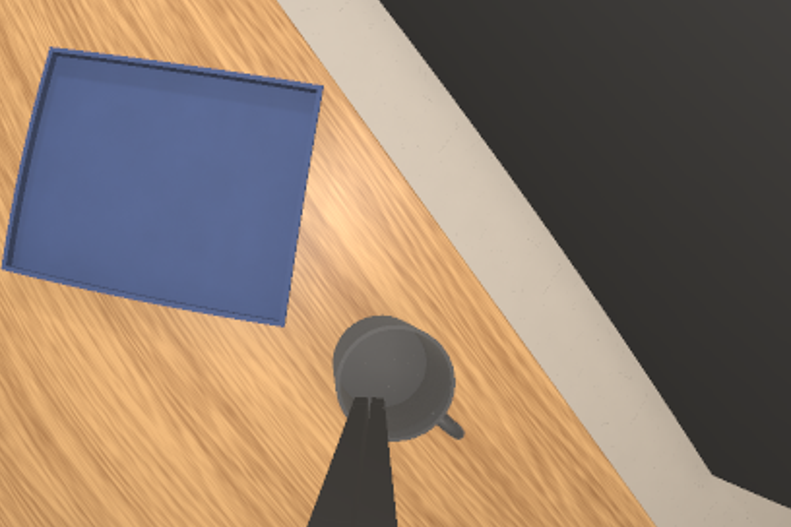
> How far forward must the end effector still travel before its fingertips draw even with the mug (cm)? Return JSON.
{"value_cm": 31.1}
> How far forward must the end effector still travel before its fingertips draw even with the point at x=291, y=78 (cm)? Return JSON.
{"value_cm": 43.3}
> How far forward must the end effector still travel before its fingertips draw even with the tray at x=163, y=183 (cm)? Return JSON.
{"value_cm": 36.6}
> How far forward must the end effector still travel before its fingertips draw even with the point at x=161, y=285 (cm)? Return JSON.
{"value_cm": 32.1}
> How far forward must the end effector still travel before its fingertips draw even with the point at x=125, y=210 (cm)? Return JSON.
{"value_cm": 34.8}
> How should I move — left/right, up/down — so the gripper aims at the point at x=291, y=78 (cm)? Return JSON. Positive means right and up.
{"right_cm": -10.4, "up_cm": 0.5}
